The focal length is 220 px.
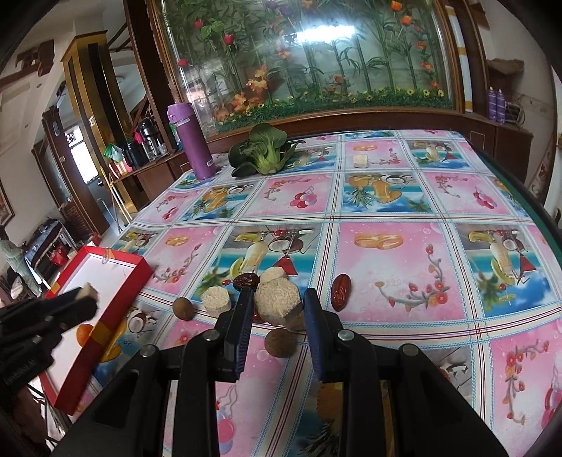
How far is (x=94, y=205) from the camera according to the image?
2.589 metres

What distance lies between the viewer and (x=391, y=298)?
0.157 m

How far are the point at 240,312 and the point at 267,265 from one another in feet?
0.433

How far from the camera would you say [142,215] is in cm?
43.3

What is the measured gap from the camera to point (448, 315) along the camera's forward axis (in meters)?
0.125

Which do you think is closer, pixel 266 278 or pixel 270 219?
pixel 266 278

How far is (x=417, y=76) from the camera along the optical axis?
801 millimetres

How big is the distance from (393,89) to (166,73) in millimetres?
1515

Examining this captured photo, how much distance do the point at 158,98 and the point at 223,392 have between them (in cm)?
178.7

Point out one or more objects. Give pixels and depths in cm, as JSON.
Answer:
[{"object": "dark date", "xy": [247, 280], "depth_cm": 19.8}, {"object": "purple bottle", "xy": [193, 141], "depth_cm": 47.5}, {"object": "red date", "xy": [341, 287], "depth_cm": 16.5}, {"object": "pale cylinder", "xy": [217, 299], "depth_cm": 18.7}, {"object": "brown ball", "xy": [183, 308], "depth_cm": 18.3}]

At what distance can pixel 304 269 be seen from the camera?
0.687 ft

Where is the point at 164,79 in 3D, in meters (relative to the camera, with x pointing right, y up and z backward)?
(-0.889, 1.239, -1.178)

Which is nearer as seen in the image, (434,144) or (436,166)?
(436,166)

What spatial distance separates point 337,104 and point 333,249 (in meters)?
1.172

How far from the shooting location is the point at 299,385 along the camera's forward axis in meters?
0.123

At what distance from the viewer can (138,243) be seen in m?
0.356

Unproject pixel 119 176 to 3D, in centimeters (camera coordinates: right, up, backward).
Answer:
(-148.7, 57.0, -156.0)

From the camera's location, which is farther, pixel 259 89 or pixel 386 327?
pixel 259 89
